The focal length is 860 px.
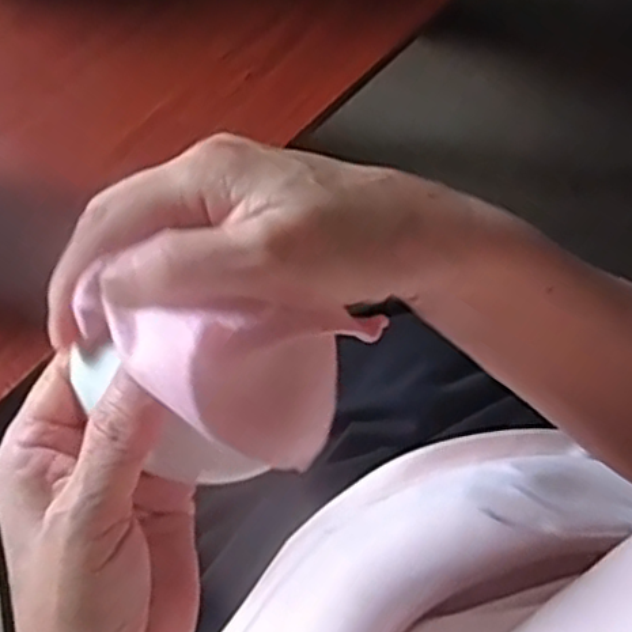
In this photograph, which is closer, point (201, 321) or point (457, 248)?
point (201, 321)

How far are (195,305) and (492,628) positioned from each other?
19.0 cm

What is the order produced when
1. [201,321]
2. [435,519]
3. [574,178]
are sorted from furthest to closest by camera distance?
[574,178]
[435,519]
[201,321]

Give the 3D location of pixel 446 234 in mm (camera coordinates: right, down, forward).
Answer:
(43, -28, 294)

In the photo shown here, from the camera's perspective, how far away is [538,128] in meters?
1.151

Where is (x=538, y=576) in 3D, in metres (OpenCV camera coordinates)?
(0.092, 0.109, 0.371)

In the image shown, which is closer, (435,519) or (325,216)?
(325,216)

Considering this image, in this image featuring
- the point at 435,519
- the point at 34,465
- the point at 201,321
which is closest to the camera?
the point at 201,321

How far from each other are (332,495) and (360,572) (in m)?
0.088

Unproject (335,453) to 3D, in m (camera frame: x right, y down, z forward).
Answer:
(0.010, 0.076, 0.487)

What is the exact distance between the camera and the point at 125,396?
26.7cm

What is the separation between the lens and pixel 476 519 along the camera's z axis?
1.310 ft

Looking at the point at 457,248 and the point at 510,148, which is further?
the point at 510,148

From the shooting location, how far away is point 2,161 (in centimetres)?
50.8

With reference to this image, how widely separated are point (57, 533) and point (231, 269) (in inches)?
3.78

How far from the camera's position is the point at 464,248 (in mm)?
298

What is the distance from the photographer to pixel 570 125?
3.769ft

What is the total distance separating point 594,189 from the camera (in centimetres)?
114.5

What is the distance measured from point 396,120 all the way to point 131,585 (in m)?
0.963

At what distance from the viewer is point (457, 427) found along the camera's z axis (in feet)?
1.595

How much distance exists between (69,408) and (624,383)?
0.215 m

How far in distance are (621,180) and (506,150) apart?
0.150 metres

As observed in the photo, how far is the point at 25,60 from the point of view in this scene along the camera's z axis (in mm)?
523
